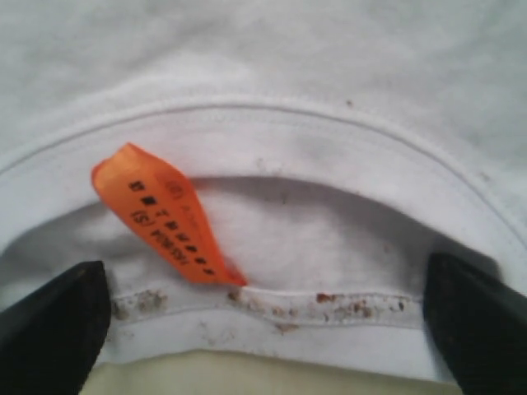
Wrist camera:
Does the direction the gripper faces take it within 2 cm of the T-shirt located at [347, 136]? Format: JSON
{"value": false}
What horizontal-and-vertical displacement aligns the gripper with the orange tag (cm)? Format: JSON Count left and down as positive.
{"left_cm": 2.7, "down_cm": -3.2}
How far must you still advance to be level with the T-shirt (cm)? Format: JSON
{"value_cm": 0.9}
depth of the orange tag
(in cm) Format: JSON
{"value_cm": 10.5}
